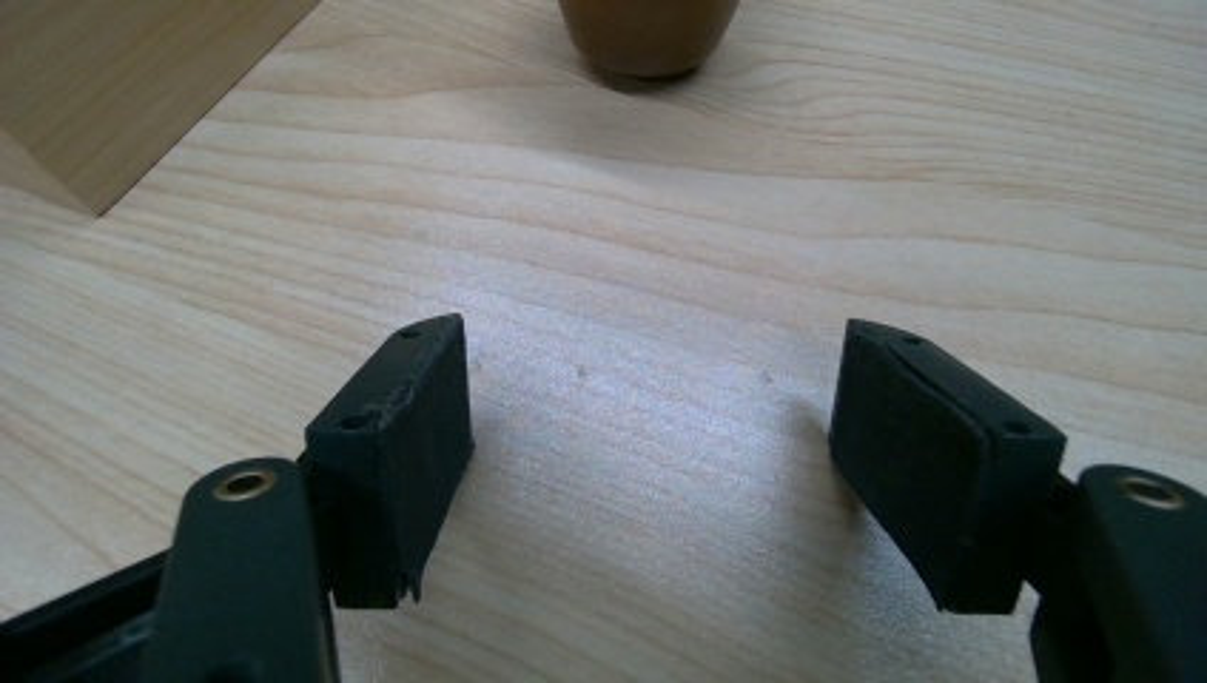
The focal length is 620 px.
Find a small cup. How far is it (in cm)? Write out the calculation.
Location: (647, 38)
Endpoints: (573, 38), (718, 38)
Apparent span = 718 - 573 = 145 px
Actual span ≈ 3.3 cm
Depth = focal length · actual span / apparent span = 620 · 3.3 / 145 = 14.1 cm
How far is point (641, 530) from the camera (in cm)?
9.9
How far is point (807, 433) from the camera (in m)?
0.107
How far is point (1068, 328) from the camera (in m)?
0.118
